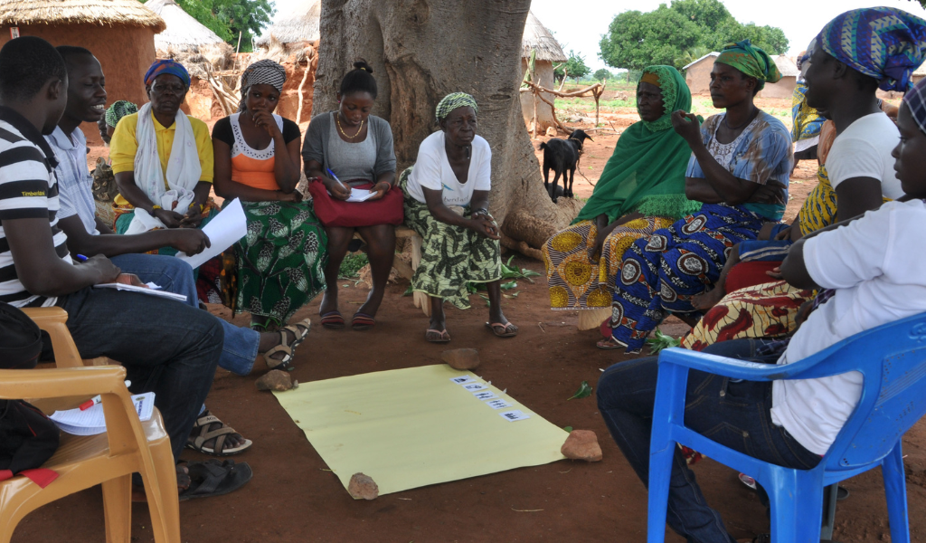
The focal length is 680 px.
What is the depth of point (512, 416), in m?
3.18
